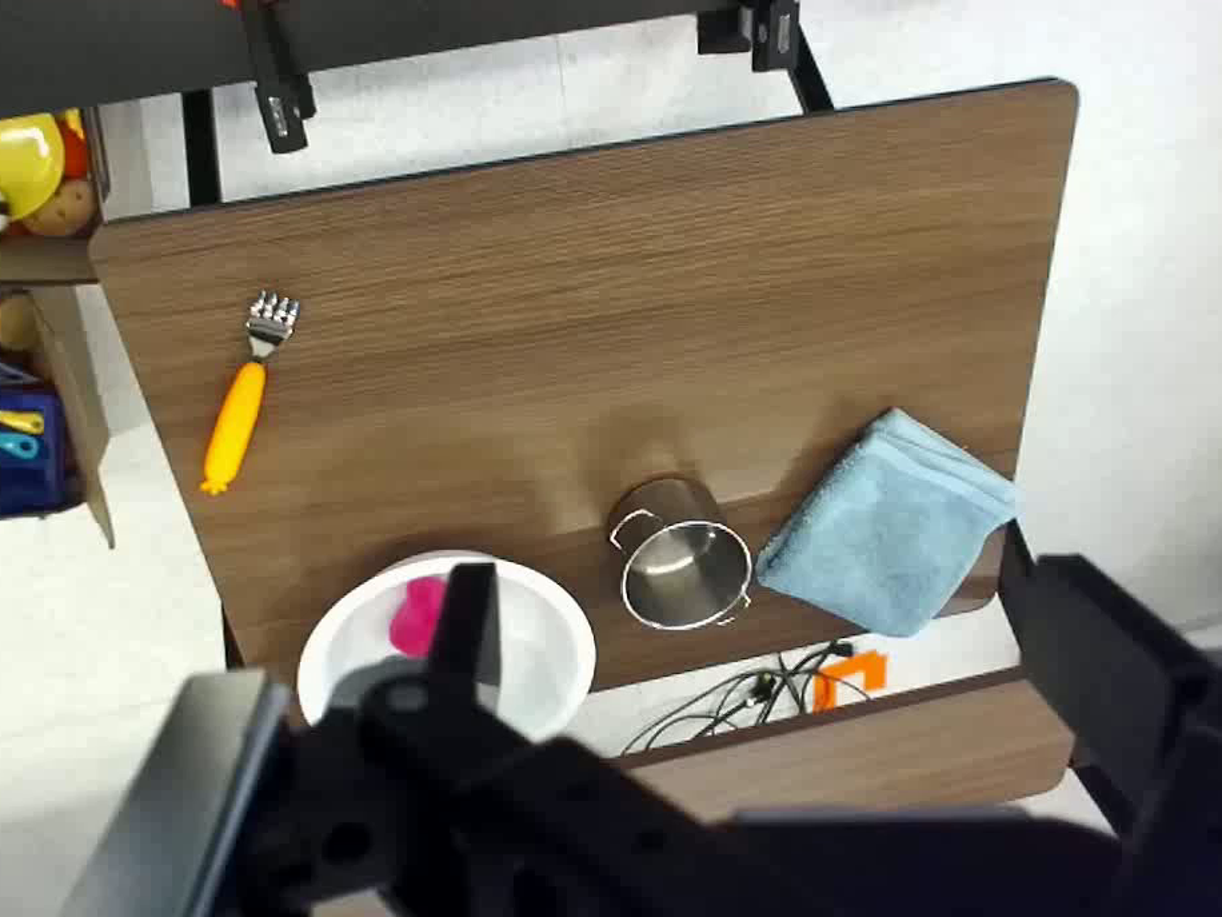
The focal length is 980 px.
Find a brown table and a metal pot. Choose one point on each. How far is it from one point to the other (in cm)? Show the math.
Brown table: at (546, 335), depth ~ 67.4 cm
Metal pot: at (685, 561), depth ~ 77.4 cm
Difference in the image plane ~ 19.4 cm
Depth difference = 77.4 - 67.4 = 10.0 cm
Total distance = sqrt(difference in the image plane**2 + depth difference**2) = sqrt(19.4**2 + 10.0**2) = 21.8 cm
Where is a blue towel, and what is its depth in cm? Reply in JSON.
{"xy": [890, 527], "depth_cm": 80.9}
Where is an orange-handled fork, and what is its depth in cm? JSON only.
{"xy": [238, 421], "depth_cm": 64.1}
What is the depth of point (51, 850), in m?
1.767
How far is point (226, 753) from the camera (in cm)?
10.0
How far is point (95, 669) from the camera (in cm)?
157.6
